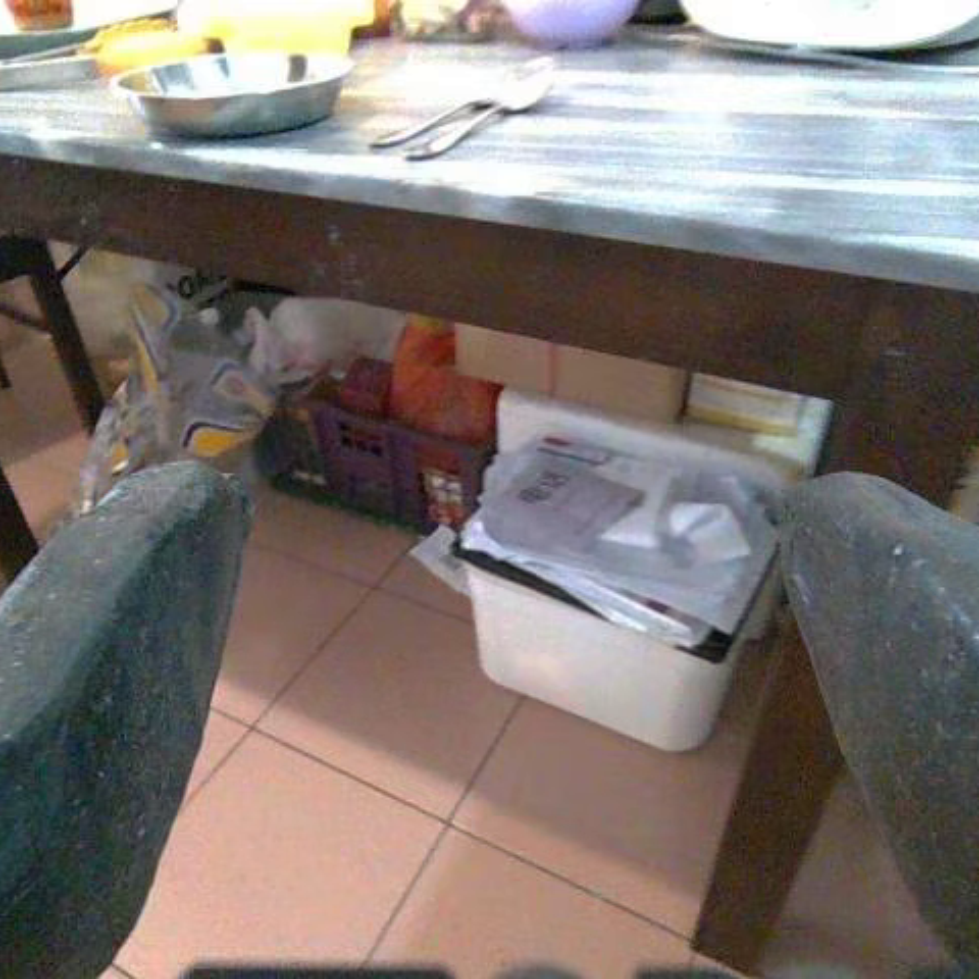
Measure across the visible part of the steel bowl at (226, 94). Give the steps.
Physical size ≈ 12.9 cm
Edges: (125, 94), (337, 94)
Size in the image = 337 − 125 = 212 px
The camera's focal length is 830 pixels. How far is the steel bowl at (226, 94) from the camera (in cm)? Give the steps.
Depth = focal length × physical size / size in the image = 830 × 12.9 / 212 = 50.5 cm
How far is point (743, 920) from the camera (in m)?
0.730
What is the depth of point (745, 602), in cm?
80.3
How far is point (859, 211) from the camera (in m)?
0.370
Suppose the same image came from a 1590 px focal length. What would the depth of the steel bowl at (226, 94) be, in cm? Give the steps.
Depth = focal length × physical size / size in the image = 1590 × 12.9 / 212 = 96.8 cm
